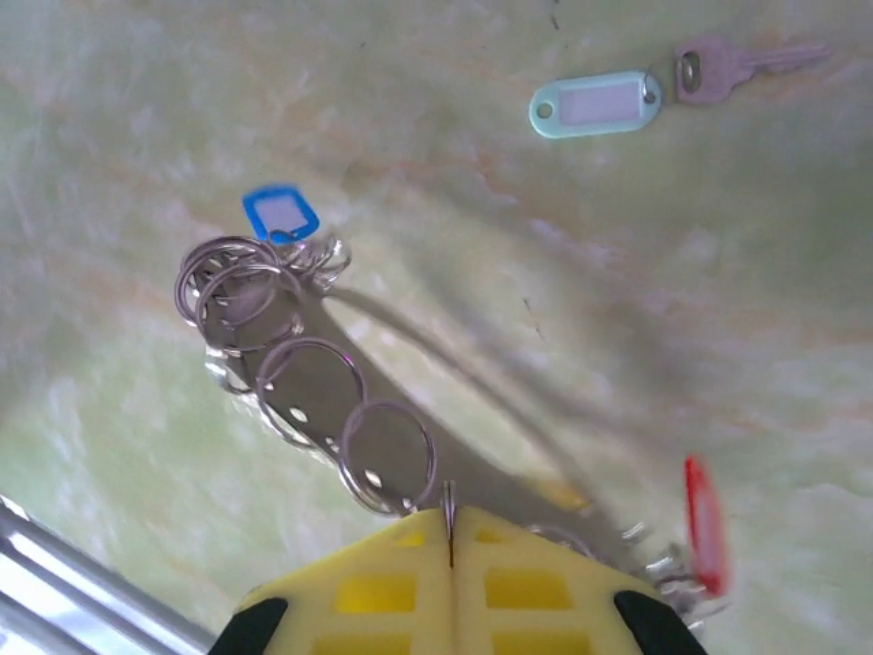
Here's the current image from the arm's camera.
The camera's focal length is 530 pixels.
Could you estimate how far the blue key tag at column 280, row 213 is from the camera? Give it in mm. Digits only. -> 238
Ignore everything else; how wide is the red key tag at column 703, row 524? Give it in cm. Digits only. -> 1.4
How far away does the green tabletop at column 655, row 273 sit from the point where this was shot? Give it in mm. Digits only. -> 211
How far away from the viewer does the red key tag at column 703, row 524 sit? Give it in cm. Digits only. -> 21.9
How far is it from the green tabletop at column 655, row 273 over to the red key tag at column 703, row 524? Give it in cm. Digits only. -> 10.6
